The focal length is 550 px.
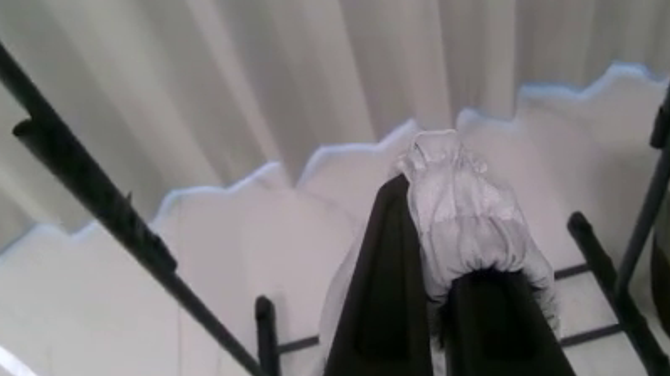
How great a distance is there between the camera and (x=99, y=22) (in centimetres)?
111.5

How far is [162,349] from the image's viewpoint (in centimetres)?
119.9

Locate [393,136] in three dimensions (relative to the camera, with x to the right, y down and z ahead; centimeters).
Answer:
(15.9, -13.4, 143.6)

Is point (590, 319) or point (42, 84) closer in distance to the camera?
point (590, 319)

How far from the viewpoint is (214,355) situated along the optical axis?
116.7 cm

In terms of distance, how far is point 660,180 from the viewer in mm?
765

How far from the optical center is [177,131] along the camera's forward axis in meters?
1.330

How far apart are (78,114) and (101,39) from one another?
18.8 centimetres

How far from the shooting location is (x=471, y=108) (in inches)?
55.92

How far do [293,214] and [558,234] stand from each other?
0.631m

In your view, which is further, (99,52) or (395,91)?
(395,91)

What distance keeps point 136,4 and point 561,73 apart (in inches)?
40.08

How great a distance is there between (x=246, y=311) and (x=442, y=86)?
2.263 ft

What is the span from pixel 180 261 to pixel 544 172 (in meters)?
0.910

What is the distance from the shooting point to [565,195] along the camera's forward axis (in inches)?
48.57

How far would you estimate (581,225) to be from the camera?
1137mm

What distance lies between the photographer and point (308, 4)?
1.154 m

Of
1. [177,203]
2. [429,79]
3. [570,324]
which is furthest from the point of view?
[177,203]

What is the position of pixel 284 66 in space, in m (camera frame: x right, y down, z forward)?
(-0.110, -0.275, 1.255)

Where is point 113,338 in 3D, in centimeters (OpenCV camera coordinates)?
(-49.2, 33.8, 124.3)

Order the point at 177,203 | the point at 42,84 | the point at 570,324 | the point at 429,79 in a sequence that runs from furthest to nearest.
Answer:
the point at 177,203 > the point at 429,79 > the point at 42,84 > the point at 570,324

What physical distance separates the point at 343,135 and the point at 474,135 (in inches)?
13.38

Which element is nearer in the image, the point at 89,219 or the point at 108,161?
the point at 108,161
